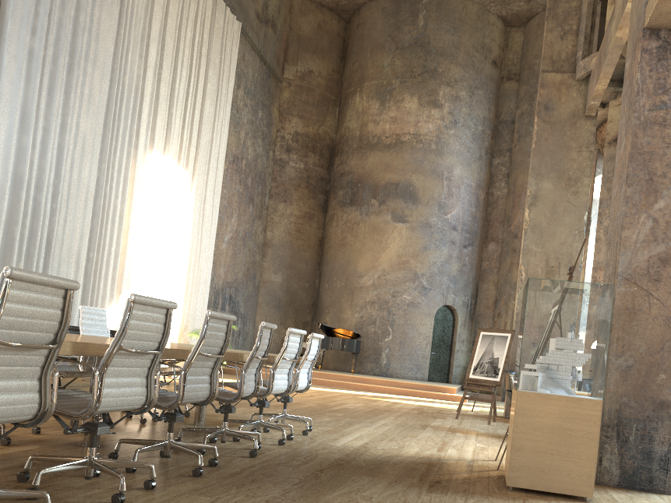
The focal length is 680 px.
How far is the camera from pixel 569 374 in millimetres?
26851

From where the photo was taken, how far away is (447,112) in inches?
805

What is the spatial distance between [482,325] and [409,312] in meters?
2.77

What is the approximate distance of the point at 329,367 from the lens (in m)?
20.2

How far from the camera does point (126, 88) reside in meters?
12.9

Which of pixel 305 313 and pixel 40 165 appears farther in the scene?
pixel 305 313

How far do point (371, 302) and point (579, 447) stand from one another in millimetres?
15104

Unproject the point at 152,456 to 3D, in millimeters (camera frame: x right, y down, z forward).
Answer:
(-1257, 1403, 4590)

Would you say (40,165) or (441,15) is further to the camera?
(441,15)

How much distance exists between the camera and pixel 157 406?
406cm

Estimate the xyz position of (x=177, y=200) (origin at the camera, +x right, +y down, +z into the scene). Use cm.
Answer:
(-336, -106, 1490)

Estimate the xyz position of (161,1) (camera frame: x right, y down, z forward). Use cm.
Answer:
(-333, -476, 1397)

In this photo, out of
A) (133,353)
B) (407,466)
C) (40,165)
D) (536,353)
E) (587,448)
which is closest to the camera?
(133,353)

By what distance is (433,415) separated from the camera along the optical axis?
11119 mm

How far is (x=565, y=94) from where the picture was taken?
13024 mm

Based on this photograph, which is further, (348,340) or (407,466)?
(348,340)

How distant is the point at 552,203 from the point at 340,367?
9179mm

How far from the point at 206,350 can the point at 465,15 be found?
61.7ft

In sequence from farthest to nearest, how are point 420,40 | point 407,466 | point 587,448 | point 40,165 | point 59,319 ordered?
point 420,40, point 40,165, point 407,466, point 587,448, point 59,319

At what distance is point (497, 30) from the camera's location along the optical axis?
21.7 metres

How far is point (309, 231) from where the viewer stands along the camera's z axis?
21726 mm

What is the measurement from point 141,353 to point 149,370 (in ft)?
0.93

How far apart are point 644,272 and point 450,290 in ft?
47.1
